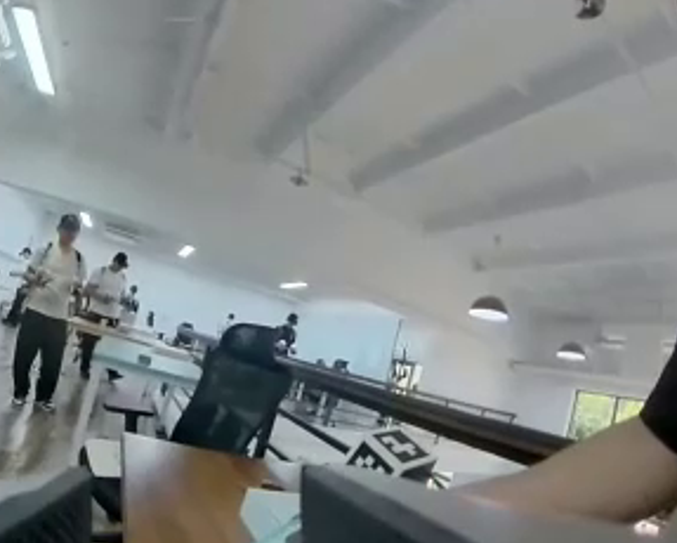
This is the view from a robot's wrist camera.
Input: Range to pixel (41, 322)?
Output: 2.10m
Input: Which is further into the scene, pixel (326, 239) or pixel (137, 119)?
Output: pixel (326, 239)
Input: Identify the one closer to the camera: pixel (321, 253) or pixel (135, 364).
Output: pixel (135, 364)
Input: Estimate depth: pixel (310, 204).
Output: 4.85m
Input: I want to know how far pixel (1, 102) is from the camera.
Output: 2.75m
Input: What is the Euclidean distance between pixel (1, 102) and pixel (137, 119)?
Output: 1.78m
